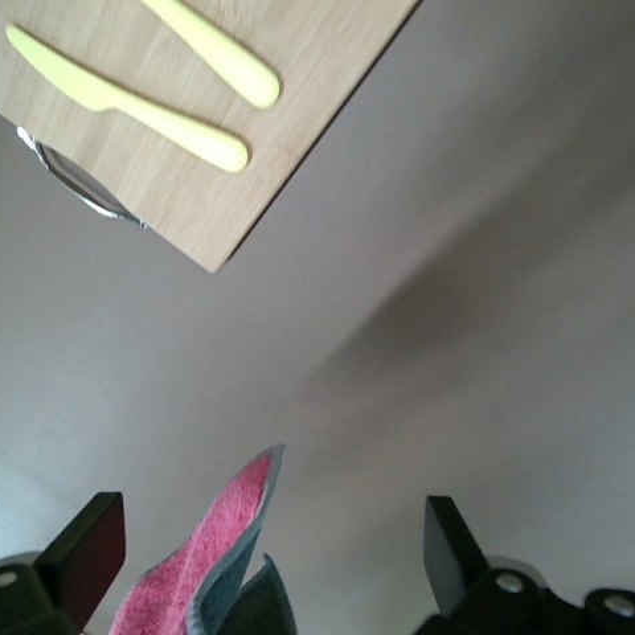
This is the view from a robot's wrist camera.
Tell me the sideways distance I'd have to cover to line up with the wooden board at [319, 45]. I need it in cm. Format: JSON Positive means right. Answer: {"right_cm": 1.6}
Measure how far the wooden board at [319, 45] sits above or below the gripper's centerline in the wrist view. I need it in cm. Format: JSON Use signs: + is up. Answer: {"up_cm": 20.0}
